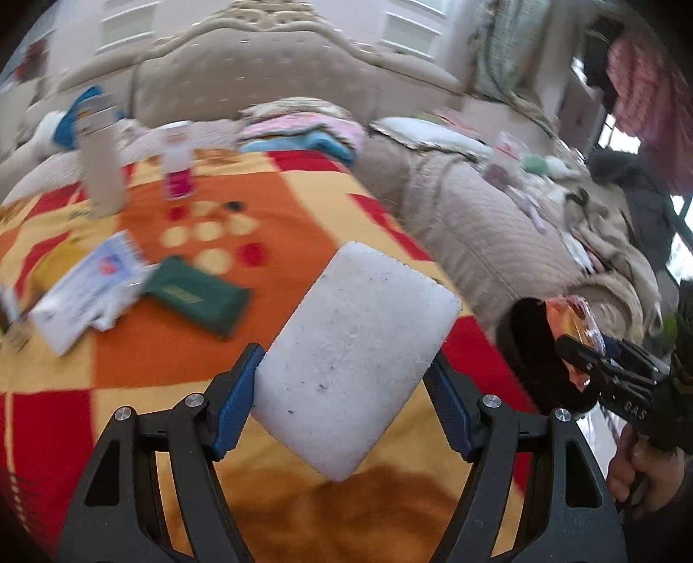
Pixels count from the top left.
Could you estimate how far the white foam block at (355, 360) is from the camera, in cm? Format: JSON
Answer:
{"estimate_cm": 9}
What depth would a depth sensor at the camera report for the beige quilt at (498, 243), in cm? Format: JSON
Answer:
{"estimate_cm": 76}
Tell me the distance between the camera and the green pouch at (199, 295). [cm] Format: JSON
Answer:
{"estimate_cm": 19}
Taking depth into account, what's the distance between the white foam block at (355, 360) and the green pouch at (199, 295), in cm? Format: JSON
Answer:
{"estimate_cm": 15}
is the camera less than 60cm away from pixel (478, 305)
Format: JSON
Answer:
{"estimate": false}
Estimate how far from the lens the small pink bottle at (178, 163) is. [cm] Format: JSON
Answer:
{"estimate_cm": 28}
